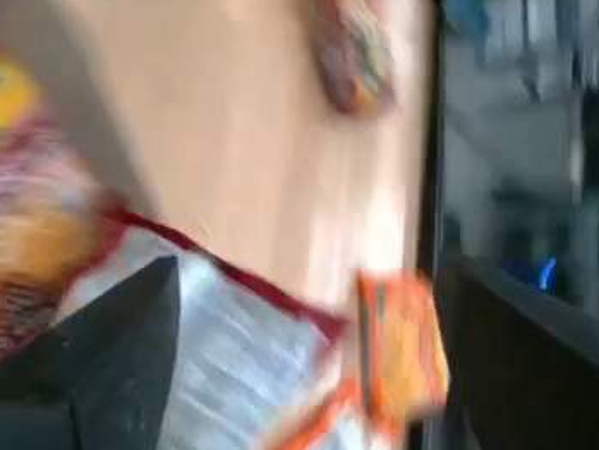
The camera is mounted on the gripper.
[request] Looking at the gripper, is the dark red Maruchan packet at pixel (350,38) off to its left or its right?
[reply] Pretty sure it's right.
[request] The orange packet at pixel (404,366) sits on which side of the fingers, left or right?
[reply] Right, judging by the image.
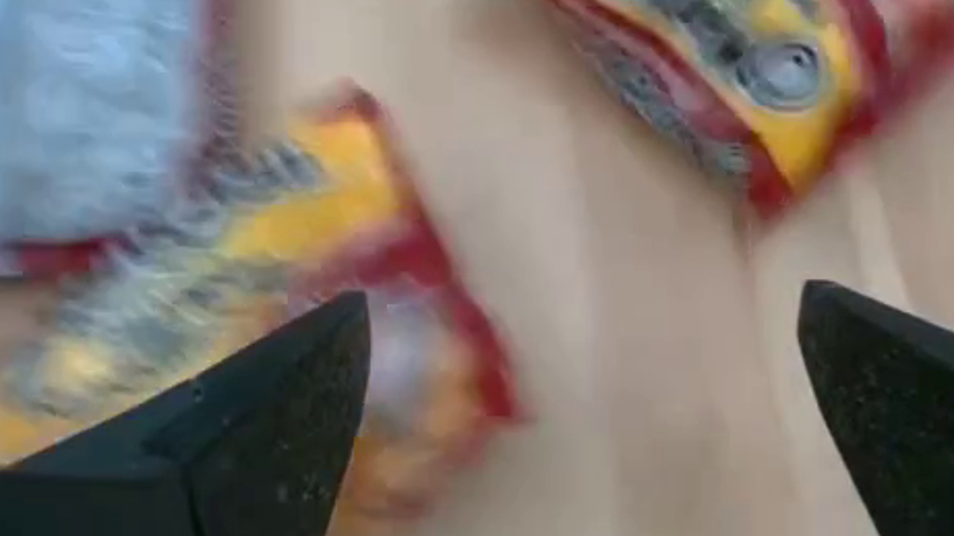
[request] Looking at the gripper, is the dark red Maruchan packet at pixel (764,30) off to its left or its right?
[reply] Pretty sure it's right.
